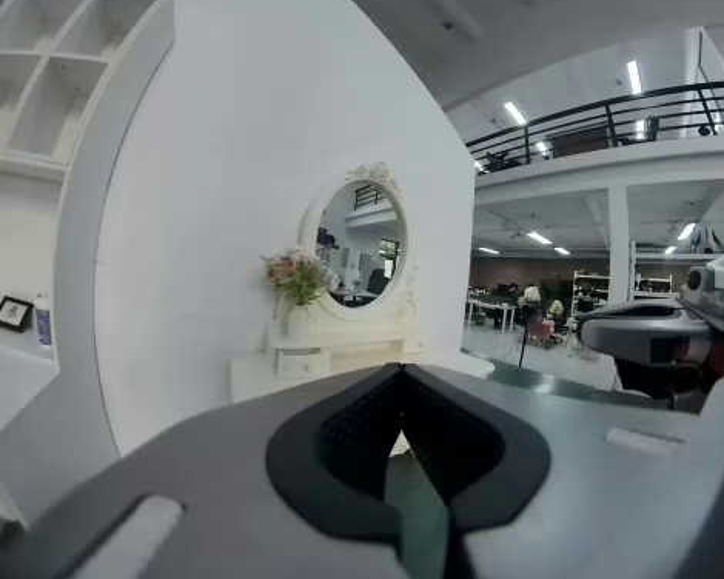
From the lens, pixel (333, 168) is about 3.0 feet away.
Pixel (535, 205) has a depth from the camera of 9.7 feet.
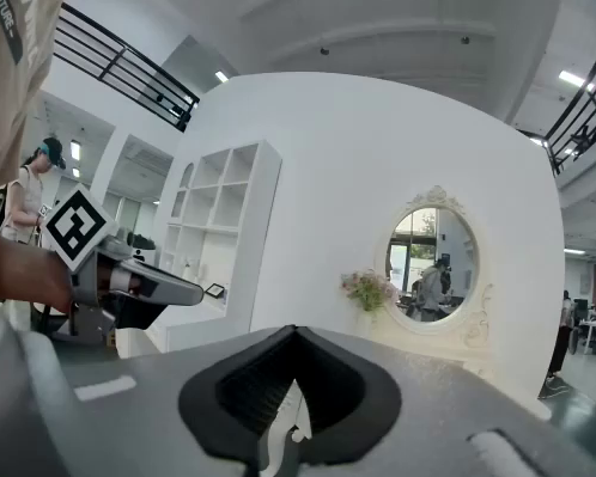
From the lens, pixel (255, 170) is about 3.5 feet away.
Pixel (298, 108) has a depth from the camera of 4.4 feet.
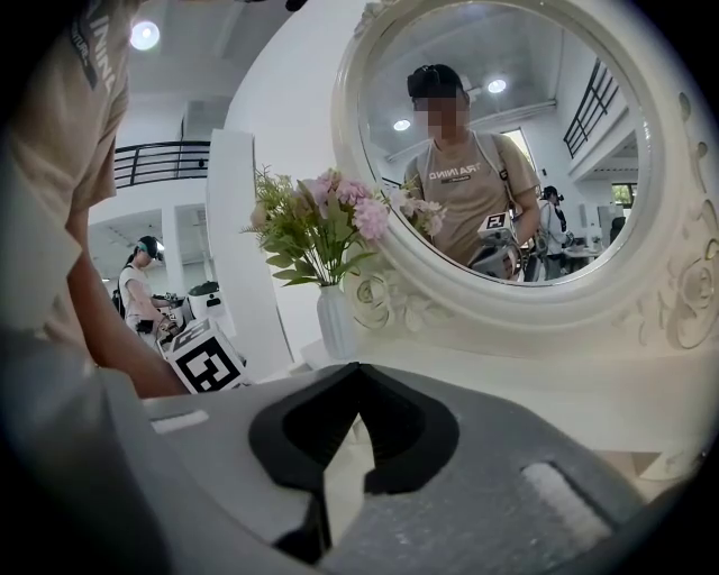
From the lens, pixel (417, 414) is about 0.2 feet away.
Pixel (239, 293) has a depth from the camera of 2.4 feet.
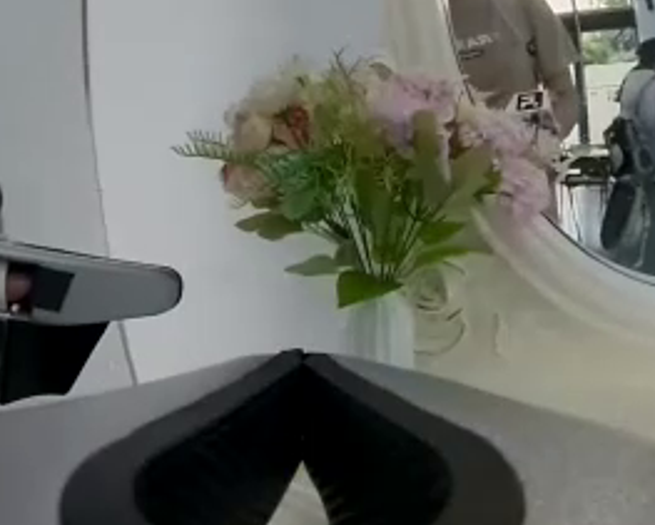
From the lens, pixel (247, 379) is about 0.3 feet away.
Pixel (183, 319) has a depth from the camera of 2.3 feet.
